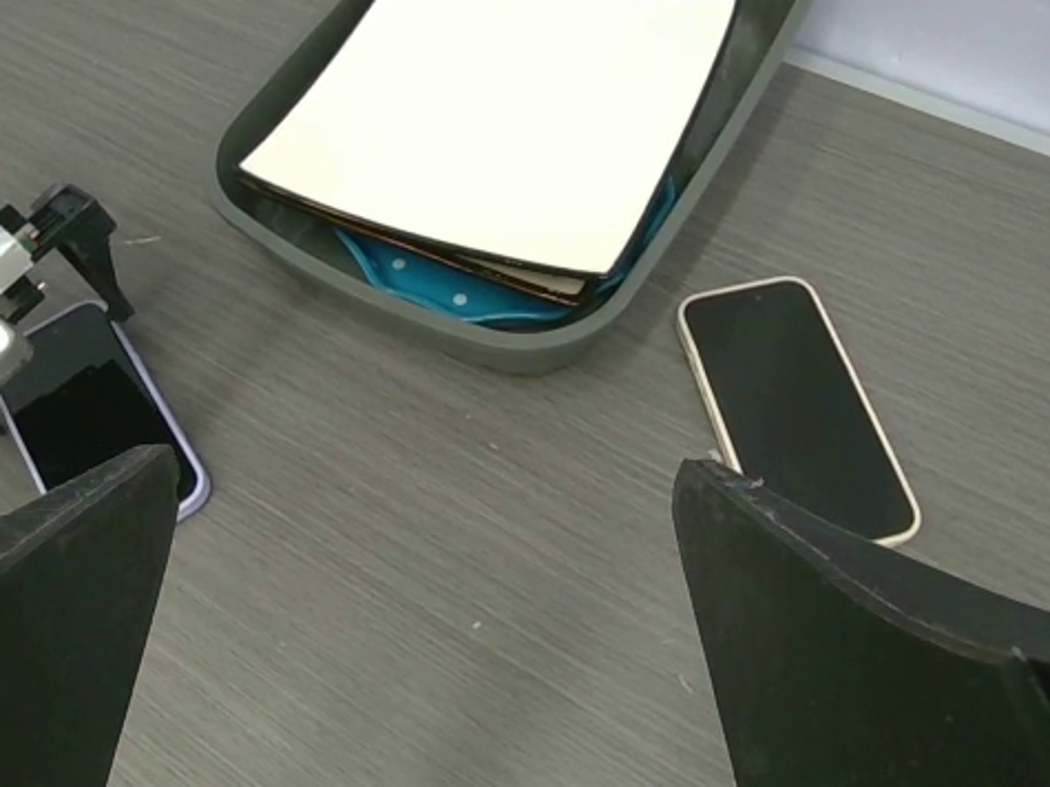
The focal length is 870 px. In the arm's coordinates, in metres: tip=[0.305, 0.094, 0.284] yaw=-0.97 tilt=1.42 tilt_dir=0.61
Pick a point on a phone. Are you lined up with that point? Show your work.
Phone: pixel (82, 405)
Going straight down, the gripper lands at: (472, 733)
Offset right in the image: about -0.208 m
Offset up in the image: about 0.164 m
Image right, in the arm's axes = (cos(yaw), sin(yaw)) = (cos(-0.97), sin(-0.97)) = (0.565, -0.825)
Image up, in the arm's axes = (-sin(yaw), cos(yaw)) = (0.825, 0.565)
Move = offset right * image right + offset up * image up = -0.208 * (0.565, -0.825) + 0.164 * (0.825, 0.565) = (0.018, 0.264) m
Goal = tip + move = (0.305, 0.094) + (0.018, 0.264) = (0.323, 0.358) m
Length of the move = sqrt(0.018^2 + 0.264^2) = 0.265 m
Lined up (within 0.02 m)? 0.265 >= 0.02, so no
